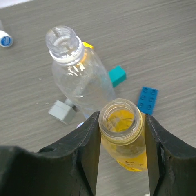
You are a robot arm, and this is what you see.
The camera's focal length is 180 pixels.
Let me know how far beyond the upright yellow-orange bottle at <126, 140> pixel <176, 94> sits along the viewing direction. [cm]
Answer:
19.7 centimeters
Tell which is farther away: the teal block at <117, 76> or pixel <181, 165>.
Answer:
the teal block at <117, 76>
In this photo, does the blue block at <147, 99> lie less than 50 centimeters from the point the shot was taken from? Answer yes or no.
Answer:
yes
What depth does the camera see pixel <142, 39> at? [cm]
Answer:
40.5 centimeters
